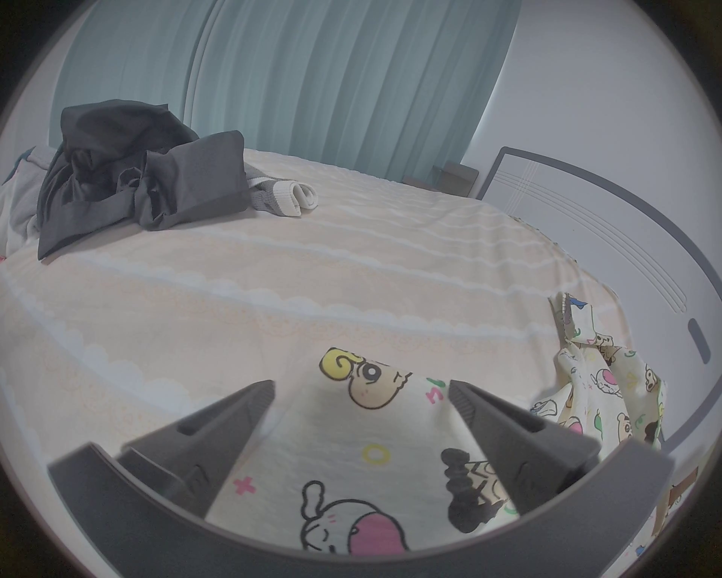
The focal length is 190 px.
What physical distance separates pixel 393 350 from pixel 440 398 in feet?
0.14

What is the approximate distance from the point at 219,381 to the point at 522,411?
0.422 feet

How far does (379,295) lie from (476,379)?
10.0cm

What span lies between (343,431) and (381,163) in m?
1.35

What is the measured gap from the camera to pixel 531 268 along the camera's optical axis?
0.31 m

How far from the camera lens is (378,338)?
0.13 meters

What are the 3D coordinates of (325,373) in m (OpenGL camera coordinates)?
(-0.016, -0.038, -0.083)

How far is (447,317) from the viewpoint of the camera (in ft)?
0.55

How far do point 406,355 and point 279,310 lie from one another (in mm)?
88

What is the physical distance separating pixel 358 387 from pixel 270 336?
59 millimetres

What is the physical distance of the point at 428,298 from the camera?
0.602 ft

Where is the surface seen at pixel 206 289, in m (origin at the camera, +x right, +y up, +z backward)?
(-0.106, 0.000, -0.113)

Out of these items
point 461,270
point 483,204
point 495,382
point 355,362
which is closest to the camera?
point 355,362

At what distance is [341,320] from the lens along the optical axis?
0.13 meters

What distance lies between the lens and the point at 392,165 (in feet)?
3.77

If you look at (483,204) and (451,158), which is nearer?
(483,204)

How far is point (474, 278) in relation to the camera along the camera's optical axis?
25.0cm

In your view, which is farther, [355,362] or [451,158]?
[451,158]

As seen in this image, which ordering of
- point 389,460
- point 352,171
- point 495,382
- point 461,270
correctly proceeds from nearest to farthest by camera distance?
1. point 389,460
2. point 495,382
3. point 461,270
4. point 352,171

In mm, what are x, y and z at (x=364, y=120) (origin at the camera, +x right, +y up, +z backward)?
(21, 955, -889)

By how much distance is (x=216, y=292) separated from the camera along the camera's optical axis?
114mm

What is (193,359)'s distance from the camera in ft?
0.26

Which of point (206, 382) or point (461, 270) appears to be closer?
point (206, 382)
